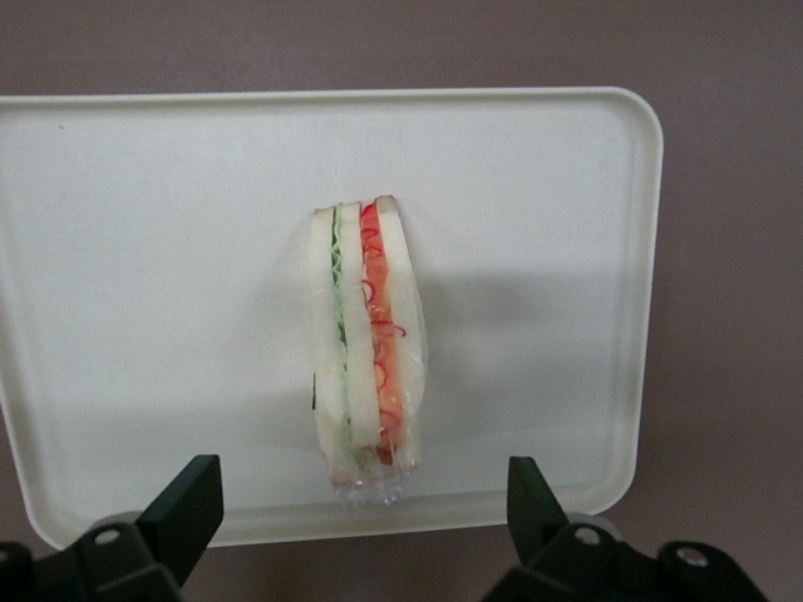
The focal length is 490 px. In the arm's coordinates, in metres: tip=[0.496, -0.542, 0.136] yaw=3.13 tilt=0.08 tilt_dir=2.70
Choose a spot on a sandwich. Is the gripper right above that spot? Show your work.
Sandwich: pixel (364, 340)
Going straight down, the gripper lands at: (367, 417)
Error right in the image ≈ -0.001 m
Error up in the image ≈ 0.026 m
Image right, in the arm's axes = (cos(yaw), sin(yaw)) = (cos(3.13), sin(3.13)) = (-1.000, 0.012)
Image up, in the arm's axes = (-sin(yaw), cos(yaw)) = (-0.012, -1.000)
Move = error right * image right + error up * image up = -0.001 * (-1.000, 0.012) + 0.026 * (-0.012, -1.000) = (0.001, -0.026) m
Goal = tip + move = (0.496, -0.542) + (0.001, -0.026) = (0.497, -0.568) m
Length of the move = sqrt(0.001^2 + (-0.026)^2) = 0.026 m
Lined up (within 0.02 m)? 0.026 >= 0.02, so no
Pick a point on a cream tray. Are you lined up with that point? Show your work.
Cream tray: pixel (151, 251)
Going straight down, the gripper lands at: (367, 417)
Error right in the image ≈ -0.119 m
Error up in the image ≈ 0.062 m
Image right, in the arm's axes = (cos(yaw), sin(yaw)) = (cos(3.13), sin(3.13)) = (-1.000, 0.012)
Image up, in the arm's axes = (-sin(yaw), cos(yaw)) = (-0.012, -1.000)
Move = error right * image right + error up * image up = -0.119 * (-1.000, 0.012) + 0.062 * (-0.012, -1.000) = (0.118, -0.063) m
Goal = tip + move = (0.496, -0.542) + (0.118, -0.063) = (0.614, -0.605) m
Length of the move = sqrt(0.118^2 + (-0.063)^2) = 0.134 m
Lined up (within 0.02 m)? 0.134 >= 0.02, so no
